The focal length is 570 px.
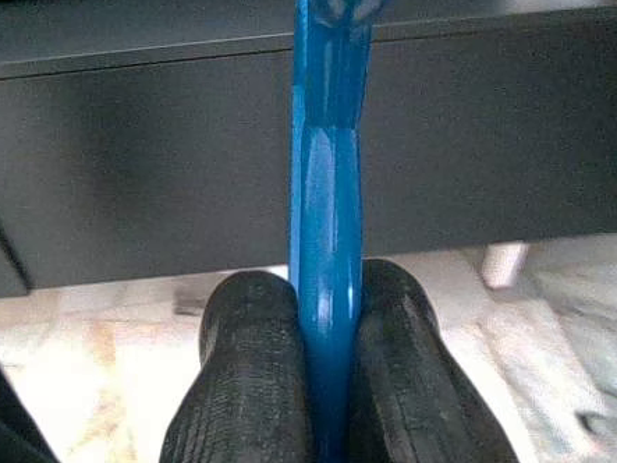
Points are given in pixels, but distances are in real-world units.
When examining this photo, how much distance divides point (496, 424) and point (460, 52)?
0.572 m

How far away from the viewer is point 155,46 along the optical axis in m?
0.548

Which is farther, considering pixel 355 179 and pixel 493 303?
pixel 493 303

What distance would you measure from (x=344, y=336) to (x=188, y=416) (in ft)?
0.084

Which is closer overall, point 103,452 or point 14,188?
point 14,188

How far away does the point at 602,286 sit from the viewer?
3.286ft

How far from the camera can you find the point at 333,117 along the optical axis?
87 mm

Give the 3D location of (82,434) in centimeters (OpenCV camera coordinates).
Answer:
(-34.8, 31.3, 84.3)

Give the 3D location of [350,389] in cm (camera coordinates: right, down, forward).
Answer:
(0.6, 2.2, 7.7)

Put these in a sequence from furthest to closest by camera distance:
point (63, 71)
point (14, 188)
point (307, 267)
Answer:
point (14, 188) → point (63, 71) → point (307, 267)

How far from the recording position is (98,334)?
0.973 metres

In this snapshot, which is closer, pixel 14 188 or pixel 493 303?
pixel 14 188

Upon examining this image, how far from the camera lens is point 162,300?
40.06 inches

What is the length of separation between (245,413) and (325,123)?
4.6cm

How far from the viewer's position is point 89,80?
568 millimetres

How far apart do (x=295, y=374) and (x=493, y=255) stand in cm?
95.9

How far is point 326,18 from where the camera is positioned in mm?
77

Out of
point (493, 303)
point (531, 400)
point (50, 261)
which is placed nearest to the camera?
point (50, 261)

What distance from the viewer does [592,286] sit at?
100.2cm

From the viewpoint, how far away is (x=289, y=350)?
7.2 cm

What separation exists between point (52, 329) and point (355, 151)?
1027 millimetres

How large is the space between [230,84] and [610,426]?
2.343 ft

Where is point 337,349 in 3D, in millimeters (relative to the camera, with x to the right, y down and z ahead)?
(4, 16, 78)
